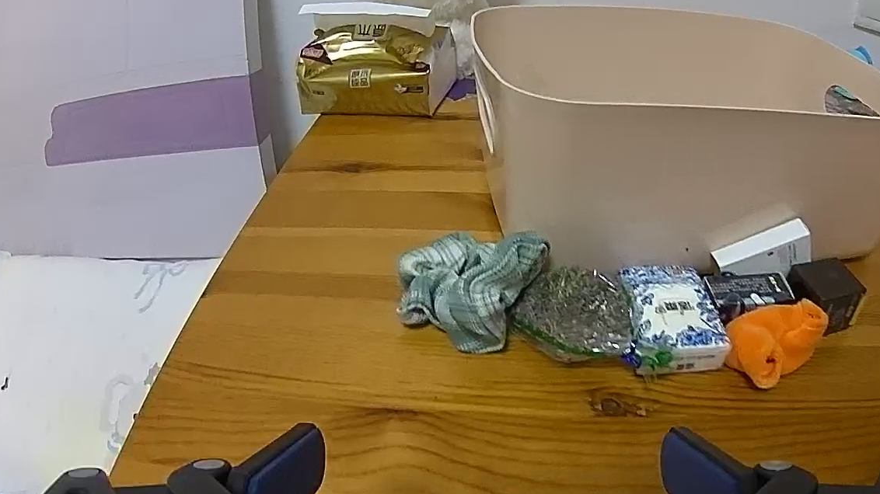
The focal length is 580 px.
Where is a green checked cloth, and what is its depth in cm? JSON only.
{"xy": [461, 286], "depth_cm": 27.2}
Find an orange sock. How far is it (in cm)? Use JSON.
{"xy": [772, 338], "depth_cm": 26.9}
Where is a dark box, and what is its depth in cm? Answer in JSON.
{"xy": [824, 282], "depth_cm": 29.4}
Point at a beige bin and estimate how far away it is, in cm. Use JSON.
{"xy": [642, 135], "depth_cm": 26.0}
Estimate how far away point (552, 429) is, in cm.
26.2
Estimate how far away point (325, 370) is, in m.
0.288
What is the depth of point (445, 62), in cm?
53.5
